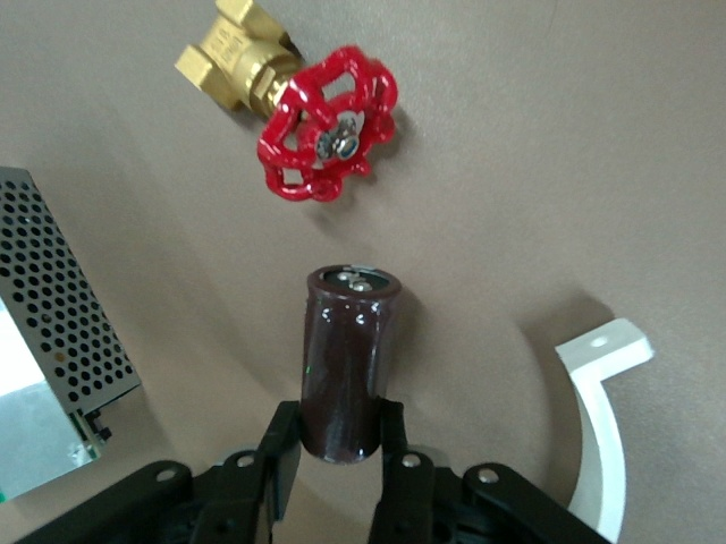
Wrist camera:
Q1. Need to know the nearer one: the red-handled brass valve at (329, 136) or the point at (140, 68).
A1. the red-handled brass valve at (329, 136)

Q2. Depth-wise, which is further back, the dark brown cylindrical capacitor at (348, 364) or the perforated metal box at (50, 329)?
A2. the perforated metal box

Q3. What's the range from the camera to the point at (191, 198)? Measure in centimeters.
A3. 17.8 centimeters

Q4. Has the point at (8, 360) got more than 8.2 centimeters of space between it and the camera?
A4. yes

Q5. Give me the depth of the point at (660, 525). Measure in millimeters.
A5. 165 millimeters

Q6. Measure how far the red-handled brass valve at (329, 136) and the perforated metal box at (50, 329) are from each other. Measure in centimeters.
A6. 13.3 centimeters

